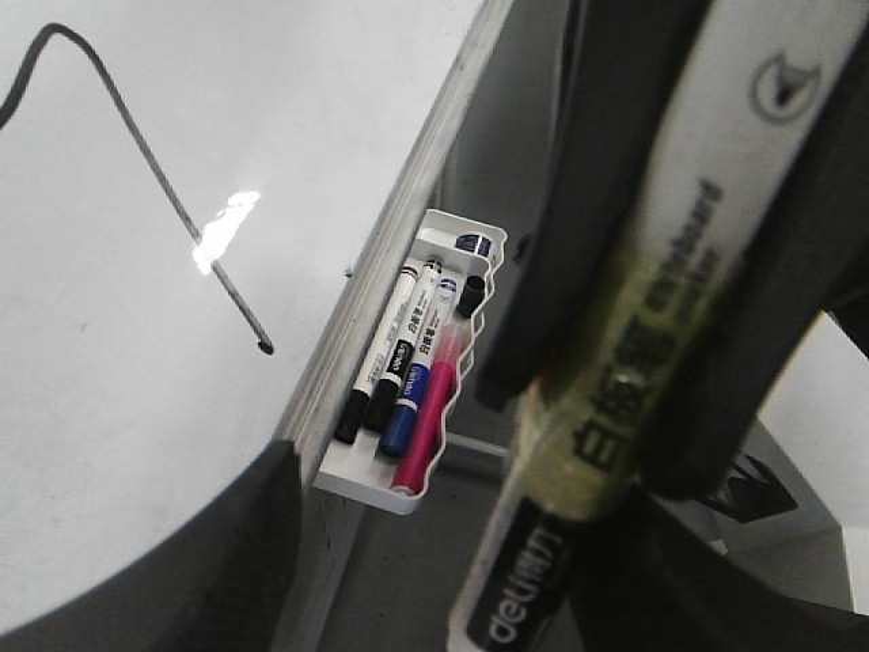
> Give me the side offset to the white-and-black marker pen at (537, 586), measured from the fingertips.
Right by 0.015 meters.
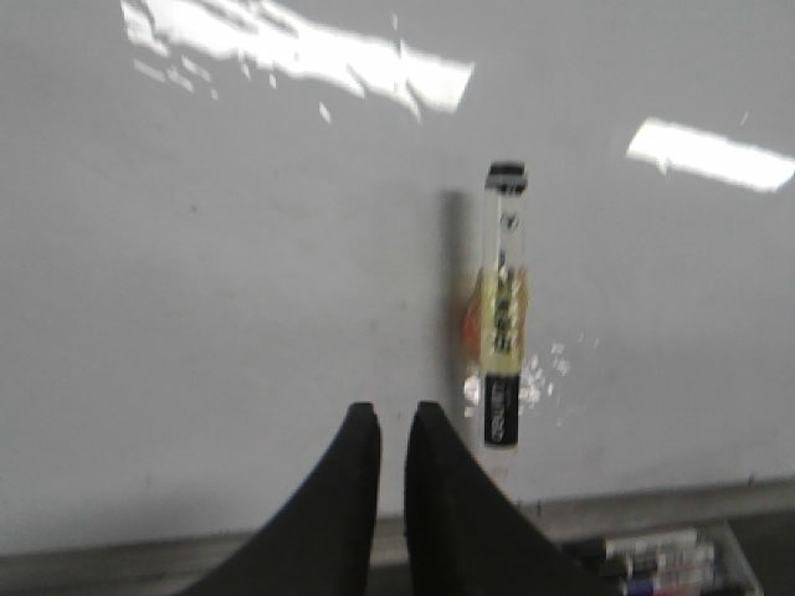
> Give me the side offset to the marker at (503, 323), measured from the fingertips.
Right by 0.040 meters.
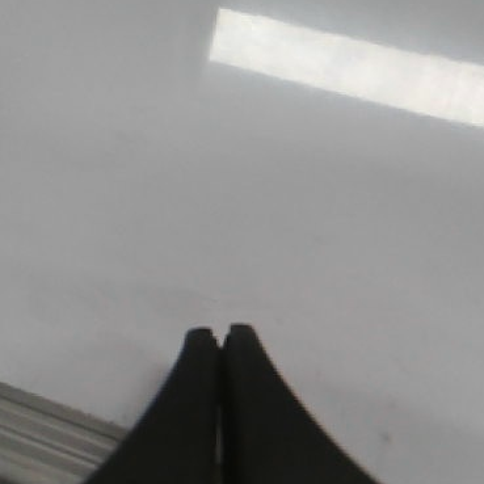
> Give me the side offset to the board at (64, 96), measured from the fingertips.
Left by 0.041 meters.
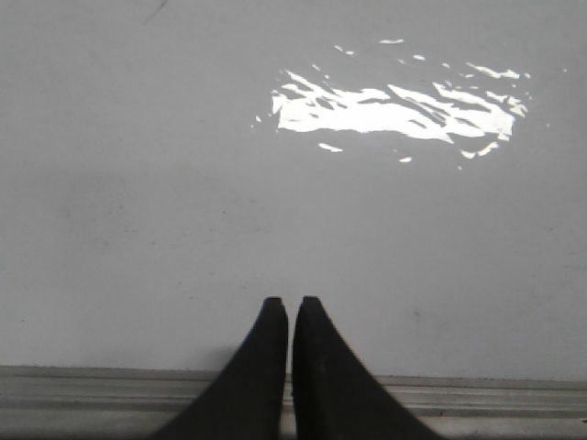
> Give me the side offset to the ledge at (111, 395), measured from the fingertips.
Left by 0.054 meters.
